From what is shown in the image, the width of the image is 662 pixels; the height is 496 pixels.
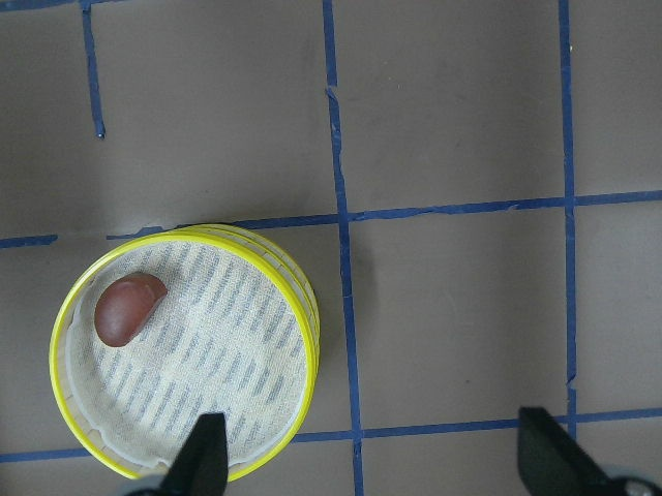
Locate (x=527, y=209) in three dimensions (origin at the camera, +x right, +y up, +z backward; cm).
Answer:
(20.1, 4.0, -50.0)

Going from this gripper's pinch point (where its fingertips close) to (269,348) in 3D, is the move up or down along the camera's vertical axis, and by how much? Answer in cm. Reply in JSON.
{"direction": "down", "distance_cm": 3.2}

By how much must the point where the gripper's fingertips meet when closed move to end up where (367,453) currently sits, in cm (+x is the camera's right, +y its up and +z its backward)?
(2.6, -16.9, -37.1)

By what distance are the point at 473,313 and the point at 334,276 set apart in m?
0.15

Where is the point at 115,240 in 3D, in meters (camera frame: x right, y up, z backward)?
(-0.229, 0.008, -0.506)

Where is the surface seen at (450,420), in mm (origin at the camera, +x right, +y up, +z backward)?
(128, -188, -526)

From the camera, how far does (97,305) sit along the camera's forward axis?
0.39 meters

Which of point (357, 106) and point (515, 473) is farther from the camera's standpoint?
point (515, 473)

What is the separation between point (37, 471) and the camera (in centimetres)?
53.5

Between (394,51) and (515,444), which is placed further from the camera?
(515,444)

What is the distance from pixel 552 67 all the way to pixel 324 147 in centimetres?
24.4

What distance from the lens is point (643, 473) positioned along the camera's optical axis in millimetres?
532

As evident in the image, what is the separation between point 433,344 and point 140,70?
0.42m

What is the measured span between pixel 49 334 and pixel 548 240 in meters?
0.54

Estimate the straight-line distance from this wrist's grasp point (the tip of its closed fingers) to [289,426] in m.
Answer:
0.27

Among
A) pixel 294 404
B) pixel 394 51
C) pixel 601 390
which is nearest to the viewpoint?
pixel 294 404

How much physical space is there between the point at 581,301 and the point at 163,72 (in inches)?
19.49

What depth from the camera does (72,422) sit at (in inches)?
15.81

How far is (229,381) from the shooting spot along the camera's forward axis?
1.416ft

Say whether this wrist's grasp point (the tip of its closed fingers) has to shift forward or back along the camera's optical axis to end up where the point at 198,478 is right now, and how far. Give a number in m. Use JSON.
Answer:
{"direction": "back", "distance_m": 0.046}

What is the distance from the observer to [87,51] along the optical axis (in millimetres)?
484

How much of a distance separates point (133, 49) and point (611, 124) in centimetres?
49.1

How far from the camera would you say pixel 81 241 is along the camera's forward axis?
50.6 cm

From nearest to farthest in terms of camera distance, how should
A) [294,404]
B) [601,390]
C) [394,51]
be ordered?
[294,404]
[394,51]
[601,390]

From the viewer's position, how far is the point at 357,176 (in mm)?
497

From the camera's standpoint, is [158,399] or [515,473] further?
[515,473]

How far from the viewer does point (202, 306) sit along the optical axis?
0.42m
